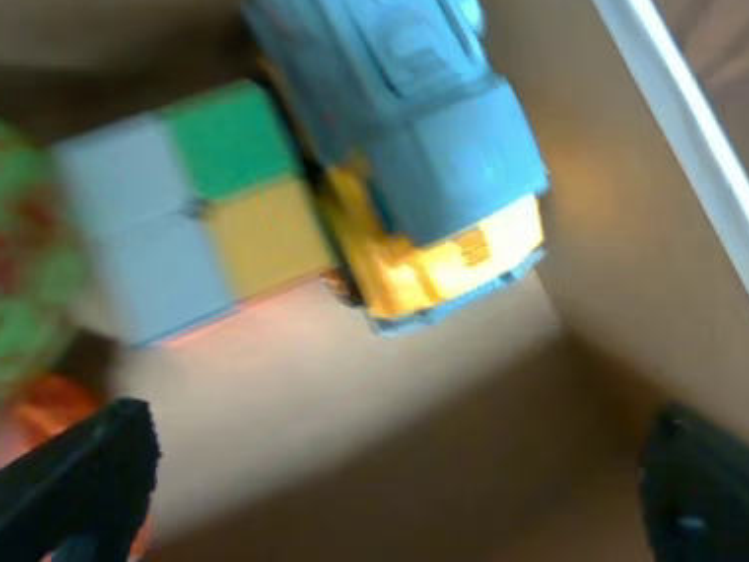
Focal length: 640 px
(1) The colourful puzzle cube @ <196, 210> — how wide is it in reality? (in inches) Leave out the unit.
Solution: 1.9
